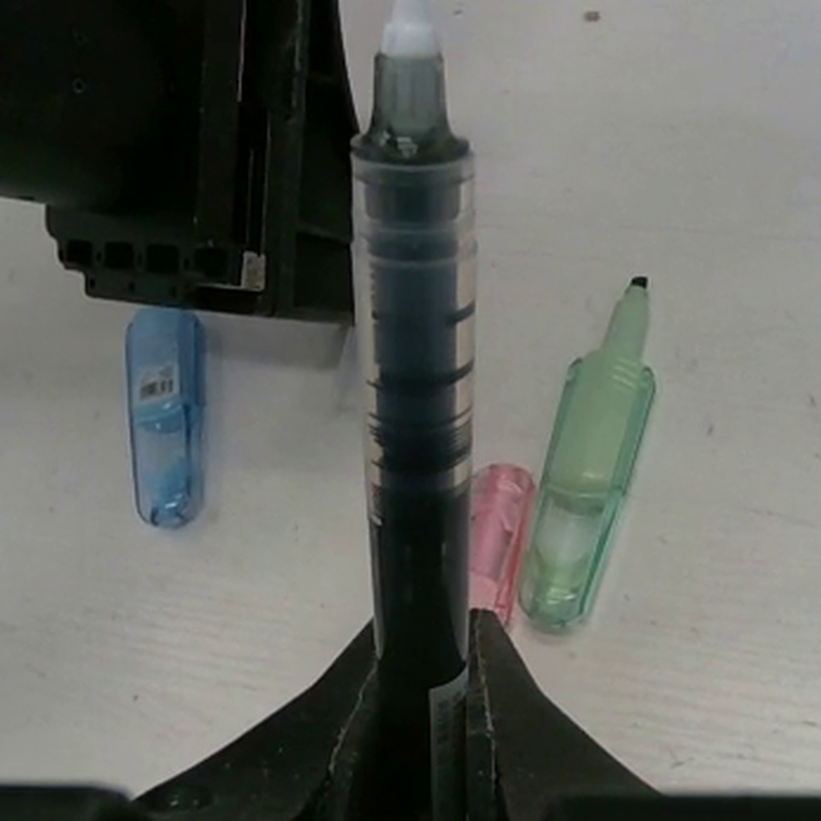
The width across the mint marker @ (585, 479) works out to 2.6 centimetres.
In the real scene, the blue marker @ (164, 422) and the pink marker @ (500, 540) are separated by 12.9 centimetres, point to point.
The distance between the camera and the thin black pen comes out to 8.0 centimetres.
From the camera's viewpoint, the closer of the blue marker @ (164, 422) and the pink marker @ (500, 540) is the pink marker.
